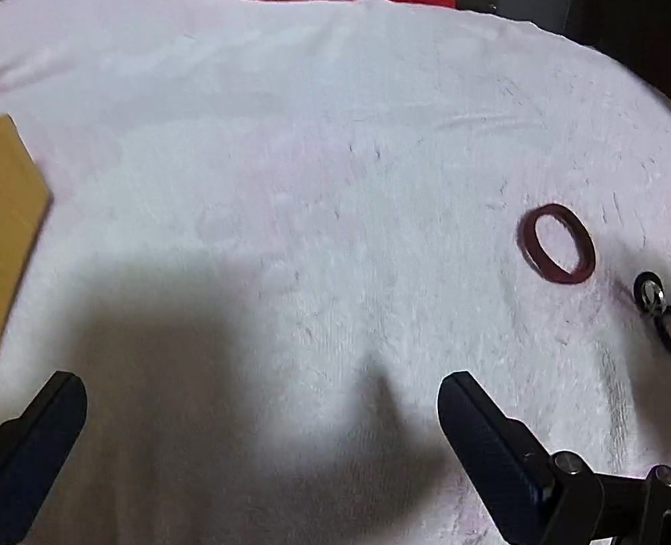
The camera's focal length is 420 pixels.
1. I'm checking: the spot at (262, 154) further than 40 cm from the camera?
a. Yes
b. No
b.
